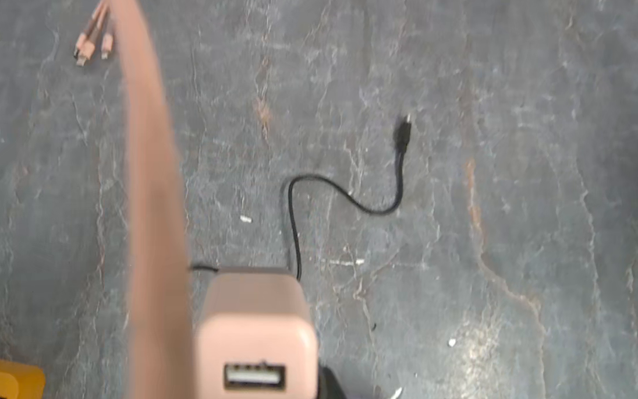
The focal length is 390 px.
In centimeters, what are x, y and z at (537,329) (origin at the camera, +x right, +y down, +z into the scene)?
(14.6, 8.2, 30.8)

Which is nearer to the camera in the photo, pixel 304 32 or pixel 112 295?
pixel 112 295

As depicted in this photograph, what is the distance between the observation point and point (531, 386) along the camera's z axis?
0.298 meters

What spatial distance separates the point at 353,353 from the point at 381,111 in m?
0.175

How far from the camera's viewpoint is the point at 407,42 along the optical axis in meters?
0.350

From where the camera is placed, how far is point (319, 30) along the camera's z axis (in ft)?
1.124

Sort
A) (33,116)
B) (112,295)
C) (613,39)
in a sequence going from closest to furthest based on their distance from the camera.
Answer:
1. (112,295)
2. (33,116)
3. (613,39)

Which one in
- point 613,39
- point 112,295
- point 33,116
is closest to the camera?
point 112,295

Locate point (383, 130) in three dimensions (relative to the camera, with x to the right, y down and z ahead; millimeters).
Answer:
(50, -53, 328)

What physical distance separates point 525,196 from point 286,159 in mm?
184

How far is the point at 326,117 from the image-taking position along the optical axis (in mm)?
324

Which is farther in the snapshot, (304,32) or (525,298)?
(304,32)

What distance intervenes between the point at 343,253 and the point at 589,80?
0.253 m

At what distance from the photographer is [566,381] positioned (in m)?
0.302

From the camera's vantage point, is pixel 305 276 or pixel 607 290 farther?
pixel 607 290

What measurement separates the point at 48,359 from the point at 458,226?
0.310 meters

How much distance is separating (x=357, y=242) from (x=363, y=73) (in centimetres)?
13.5

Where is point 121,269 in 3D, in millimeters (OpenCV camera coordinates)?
(-147, 49, 274)

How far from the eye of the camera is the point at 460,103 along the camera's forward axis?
0.343 metres

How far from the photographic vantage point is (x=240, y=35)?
1.088 feet

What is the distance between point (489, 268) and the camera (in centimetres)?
31.3

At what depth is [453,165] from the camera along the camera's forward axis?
1.078 feet

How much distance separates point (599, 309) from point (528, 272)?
50 mm
